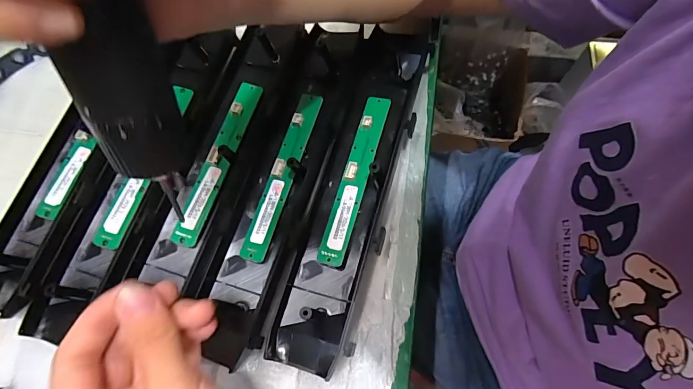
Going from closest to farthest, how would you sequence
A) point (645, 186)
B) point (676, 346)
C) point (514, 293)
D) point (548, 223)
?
point (676, 346) → point (645, 186) → point (548, 223) → point (514, 293)

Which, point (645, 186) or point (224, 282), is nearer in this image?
point (645, 186)

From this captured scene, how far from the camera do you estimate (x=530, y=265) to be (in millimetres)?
317

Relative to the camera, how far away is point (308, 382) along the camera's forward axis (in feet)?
0.812

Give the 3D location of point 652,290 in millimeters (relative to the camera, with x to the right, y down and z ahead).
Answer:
(161, 50, 193)

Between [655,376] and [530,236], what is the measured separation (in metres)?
0.138

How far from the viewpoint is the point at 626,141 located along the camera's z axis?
0.214 metres

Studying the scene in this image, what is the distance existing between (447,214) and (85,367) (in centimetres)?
39.6

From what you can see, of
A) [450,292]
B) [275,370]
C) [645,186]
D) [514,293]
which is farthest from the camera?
[450,292]

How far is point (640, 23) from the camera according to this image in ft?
0.696

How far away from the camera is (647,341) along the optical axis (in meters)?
0.198

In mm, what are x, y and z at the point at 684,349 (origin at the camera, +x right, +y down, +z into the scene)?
(168, 77, 182)

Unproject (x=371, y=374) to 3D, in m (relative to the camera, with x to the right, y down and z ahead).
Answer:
(0.017, 0.122, 0.253)

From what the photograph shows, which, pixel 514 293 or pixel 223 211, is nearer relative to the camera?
pixel 223 211

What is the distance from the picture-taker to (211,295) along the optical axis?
0.872 ft

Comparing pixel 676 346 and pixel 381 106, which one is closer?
pixel 676 346

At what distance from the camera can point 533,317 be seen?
31.8 cm

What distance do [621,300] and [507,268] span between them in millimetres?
154

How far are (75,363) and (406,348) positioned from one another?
0.615ft

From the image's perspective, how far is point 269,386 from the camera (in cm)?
24.8

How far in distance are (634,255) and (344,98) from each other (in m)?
0.222

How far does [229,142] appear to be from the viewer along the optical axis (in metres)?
0.304

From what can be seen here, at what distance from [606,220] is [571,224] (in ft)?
0.103
